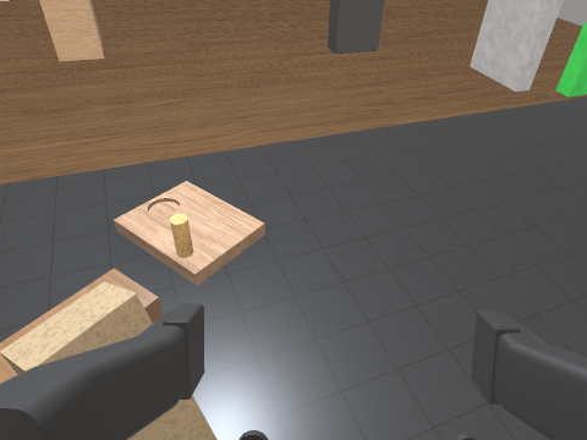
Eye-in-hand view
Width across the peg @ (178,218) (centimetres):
2
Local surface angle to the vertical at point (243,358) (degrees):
90
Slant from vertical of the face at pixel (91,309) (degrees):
70
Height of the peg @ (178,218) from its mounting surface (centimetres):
5
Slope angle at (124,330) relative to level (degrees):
70
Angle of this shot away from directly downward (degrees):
51
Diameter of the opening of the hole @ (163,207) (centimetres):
4
